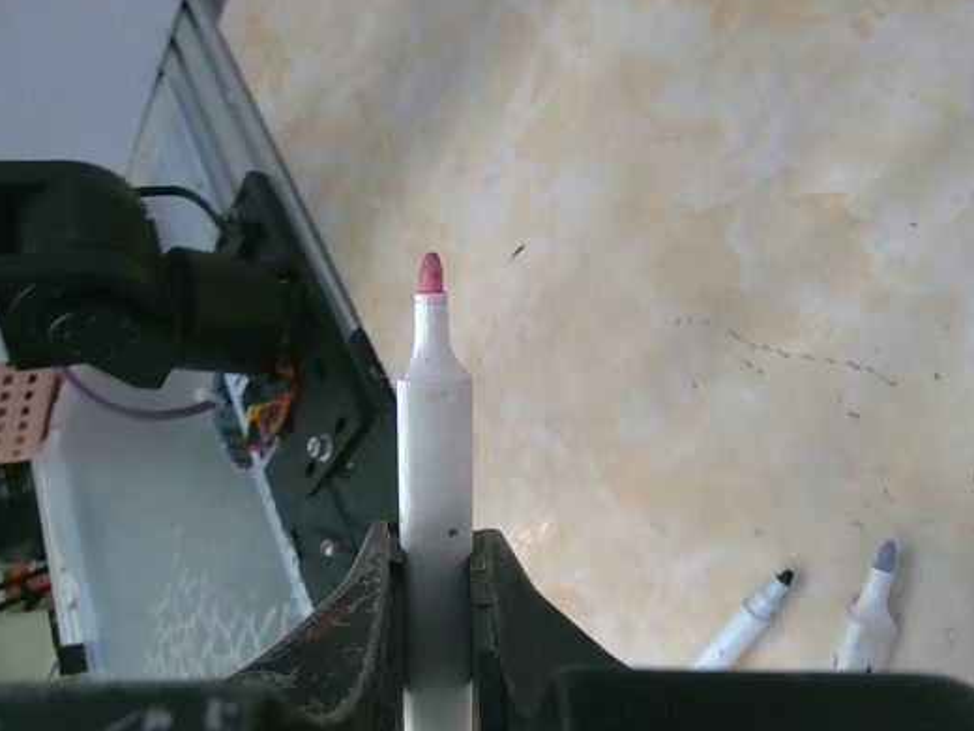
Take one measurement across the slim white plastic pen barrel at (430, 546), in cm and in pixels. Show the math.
Real size ≈ 1.2 cm
Endpoints: (401, 546), (471, 546)
Size in the image = 471 - 401 = 70 px
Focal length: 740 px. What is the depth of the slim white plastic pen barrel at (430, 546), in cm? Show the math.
Distance from the camera = focal length * real size / size in the image = 740 * 1.2 / 70 = 12.7 cm
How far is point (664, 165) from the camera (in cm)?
23.7
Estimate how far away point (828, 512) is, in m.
0.197
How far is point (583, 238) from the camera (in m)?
0.262
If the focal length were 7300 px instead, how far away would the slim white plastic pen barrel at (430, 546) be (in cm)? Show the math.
Distance from the camera = focal length * real size / size in the image = 7300 * 1.2 / 70 = 125.1 cm
